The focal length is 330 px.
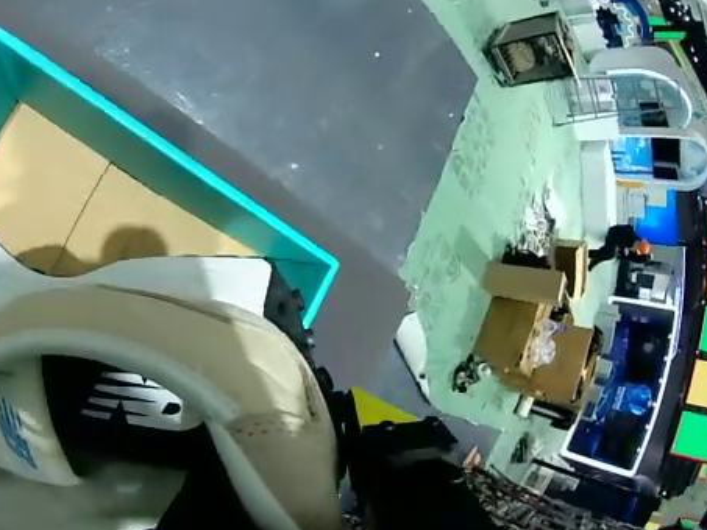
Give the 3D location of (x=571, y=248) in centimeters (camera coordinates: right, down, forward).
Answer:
(237.3, -18.6, 301.7)

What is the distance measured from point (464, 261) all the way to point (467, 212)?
0.31 meters

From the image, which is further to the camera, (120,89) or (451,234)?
(451,234)

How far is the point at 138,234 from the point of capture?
0.29m

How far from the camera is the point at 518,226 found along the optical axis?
2588mm

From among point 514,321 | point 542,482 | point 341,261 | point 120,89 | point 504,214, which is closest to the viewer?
point 120,89

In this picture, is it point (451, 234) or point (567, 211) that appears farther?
point (567, 211)

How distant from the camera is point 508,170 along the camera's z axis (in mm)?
2420

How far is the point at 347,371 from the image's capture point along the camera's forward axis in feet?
1.64

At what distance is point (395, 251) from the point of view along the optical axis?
1.64 m

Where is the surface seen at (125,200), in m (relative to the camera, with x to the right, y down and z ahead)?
(-0.230, -0.068, 0.275)

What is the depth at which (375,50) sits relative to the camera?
4.757ft

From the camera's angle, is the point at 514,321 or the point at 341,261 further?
the point at 514,321

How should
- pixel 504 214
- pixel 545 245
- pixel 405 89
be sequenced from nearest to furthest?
pixel 405 89, pixel 504 214, pixel 545 245

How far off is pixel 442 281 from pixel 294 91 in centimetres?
131.3

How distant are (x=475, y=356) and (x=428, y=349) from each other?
0.60 metres

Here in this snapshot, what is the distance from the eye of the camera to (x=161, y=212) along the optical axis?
0.30m

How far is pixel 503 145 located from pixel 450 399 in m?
1.99

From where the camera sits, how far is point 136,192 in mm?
282

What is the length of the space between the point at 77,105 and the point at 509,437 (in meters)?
4.31

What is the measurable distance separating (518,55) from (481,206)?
137.1cm

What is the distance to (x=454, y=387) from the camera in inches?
85.08

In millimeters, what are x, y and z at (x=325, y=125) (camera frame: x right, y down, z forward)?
(-111, -595, 1317)
